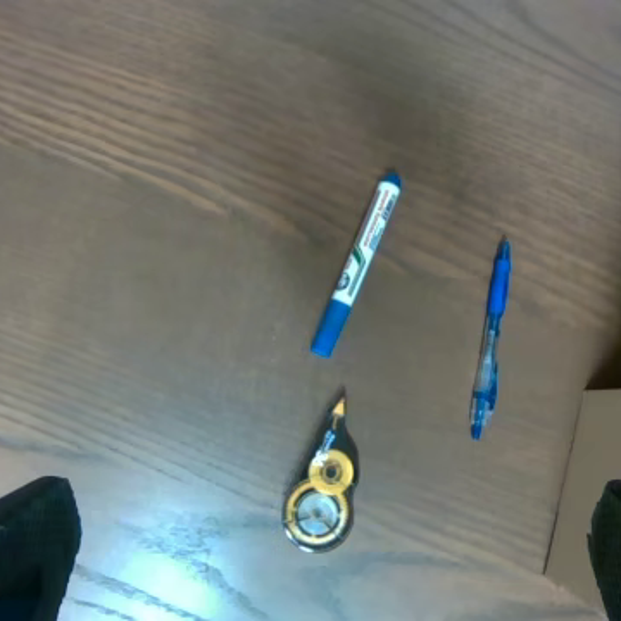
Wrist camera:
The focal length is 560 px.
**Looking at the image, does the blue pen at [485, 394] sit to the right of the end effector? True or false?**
True

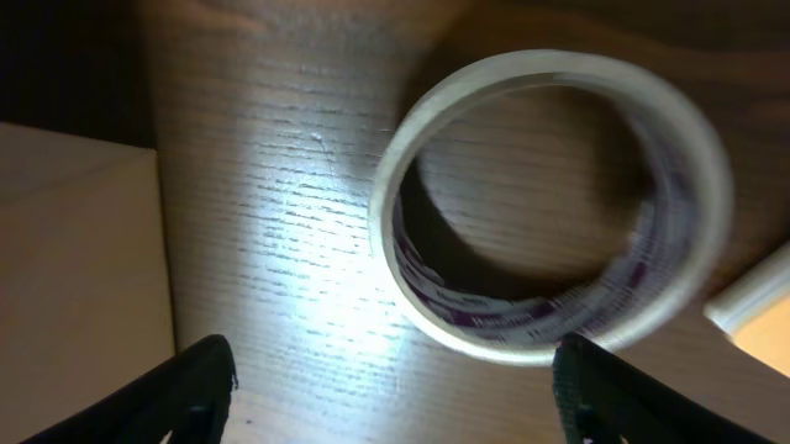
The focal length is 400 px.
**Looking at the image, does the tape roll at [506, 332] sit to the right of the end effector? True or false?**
True

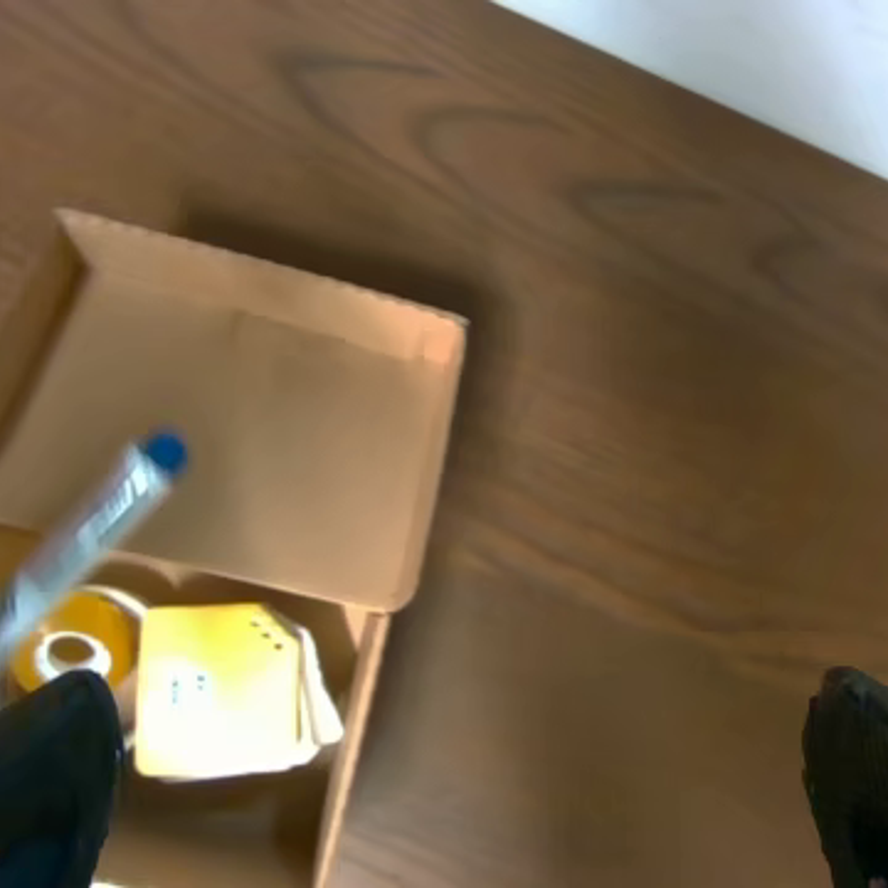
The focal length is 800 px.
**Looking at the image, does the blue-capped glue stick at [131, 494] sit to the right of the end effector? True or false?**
False

